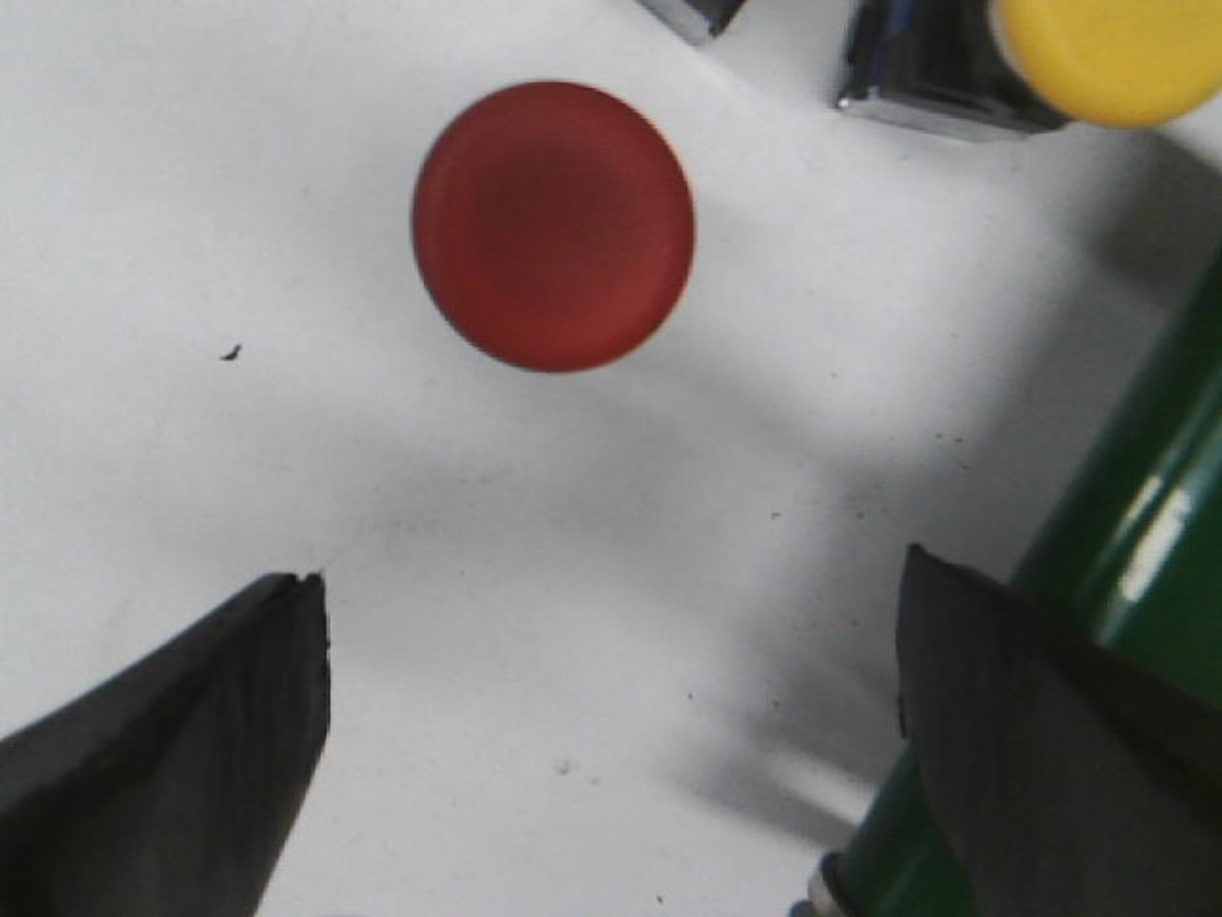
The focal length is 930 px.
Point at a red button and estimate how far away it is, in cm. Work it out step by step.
Position in the image: (554, 218)
Opposite edges: (553, 83), (553, 369)
Apparent size = 369 − 83 = 286 px
Physical size ≈ 3.8 cm
Distance from the camera = focal length × physical size ÷ apparent size = 930 × 3.8 ÷ 286 = 12.4 cm
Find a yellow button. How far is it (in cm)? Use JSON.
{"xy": [1110, 62], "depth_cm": 12.7}
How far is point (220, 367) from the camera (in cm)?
20.0
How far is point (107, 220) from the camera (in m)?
0.193
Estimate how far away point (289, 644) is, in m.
0.100
